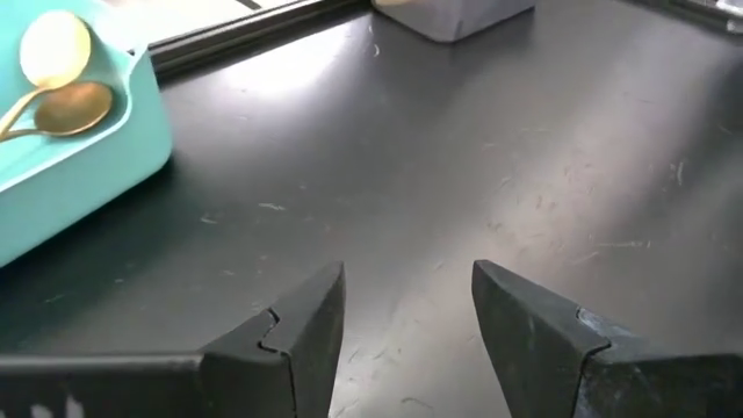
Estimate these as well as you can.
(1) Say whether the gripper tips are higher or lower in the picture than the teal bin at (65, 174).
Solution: The gripper tips are lower in the picture.
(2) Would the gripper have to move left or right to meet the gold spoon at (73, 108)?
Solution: Confirmed: left.
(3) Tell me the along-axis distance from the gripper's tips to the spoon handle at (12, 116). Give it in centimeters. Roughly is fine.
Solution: 14 centimeters more.
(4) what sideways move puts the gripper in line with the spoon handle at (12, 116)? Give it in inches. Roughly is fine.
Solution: 9 inches left, approximately.
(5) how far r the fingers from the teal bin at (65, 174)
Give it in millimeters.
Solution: That's about 197 millimeters.
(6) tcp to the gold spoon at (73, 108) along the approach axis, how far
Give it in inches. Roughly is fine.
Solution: 6 inches.
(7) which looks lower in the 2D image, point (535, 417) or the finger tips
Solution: In the 2D image, point (535, 417) appears lower than the finger tips.
